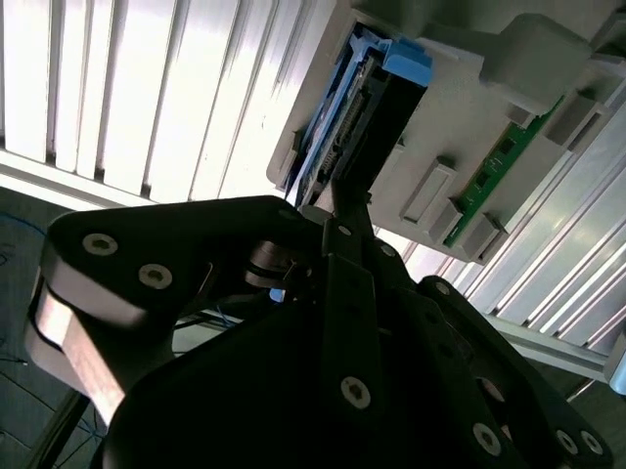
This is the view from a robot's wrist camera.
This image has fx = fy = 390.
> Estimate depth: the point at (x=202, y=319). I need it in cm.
124.7 centimetres
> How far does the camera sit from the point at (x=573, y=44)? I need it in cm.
13.8 centimetres
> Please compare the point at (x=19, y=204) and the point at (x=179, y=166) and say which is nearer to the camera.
the point at (x=179, y=166)
